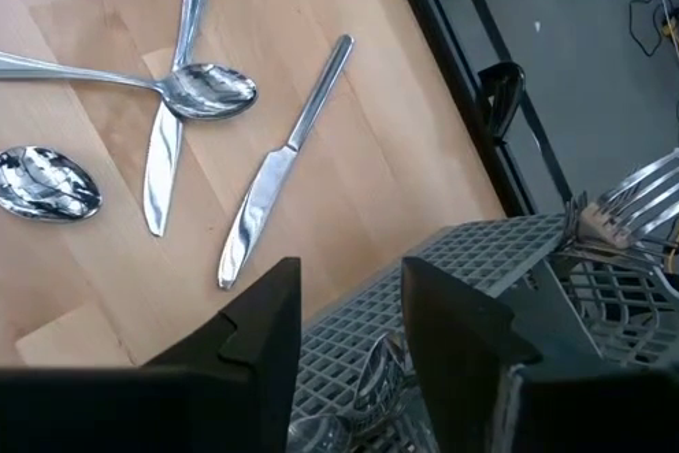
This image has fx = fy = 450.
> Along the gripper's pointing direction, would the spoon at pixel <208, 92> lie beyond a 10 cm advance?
yes
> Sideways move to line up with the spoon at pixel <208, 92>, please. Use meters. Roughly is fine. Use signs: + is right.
-0.08
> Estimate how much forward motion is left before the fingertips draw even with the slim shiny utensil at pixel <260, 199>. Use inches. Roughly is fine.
8
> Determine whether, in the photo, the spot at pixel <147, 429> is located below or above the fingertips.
below
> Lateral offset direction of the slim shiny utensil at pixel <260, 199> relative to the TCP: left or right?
left
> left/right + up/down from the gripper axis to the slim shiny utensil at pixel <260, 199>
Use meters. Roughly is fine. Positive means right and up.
[-0.05, -0.05]
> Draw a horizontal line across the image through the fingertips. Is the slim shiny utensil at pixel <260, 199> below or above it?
above
